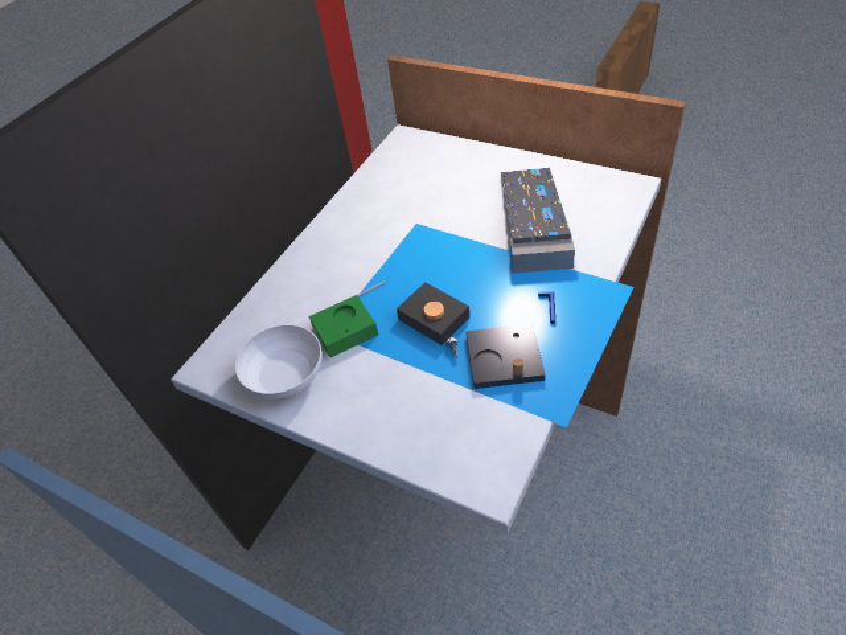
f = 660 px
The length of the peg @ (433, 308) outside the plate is 0.9 centimetres.
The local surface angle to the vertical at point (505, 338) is 89 deg.
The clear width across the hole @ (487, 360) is 4.4 centimetres.
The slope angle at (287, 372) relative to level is 0 deg.
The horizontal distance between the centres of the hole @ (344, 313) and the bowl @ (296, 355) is 13.5 centimetres.
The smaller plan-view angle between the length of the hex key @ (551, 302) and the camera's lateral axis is 85 deg.
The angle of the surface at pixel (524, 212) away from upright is 79 deg.
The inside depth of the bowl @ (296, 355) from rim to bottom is 3.8 centimetres.
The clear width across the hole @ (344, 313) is 3.8 centimetres.
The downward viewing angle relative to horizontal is 48 deg.
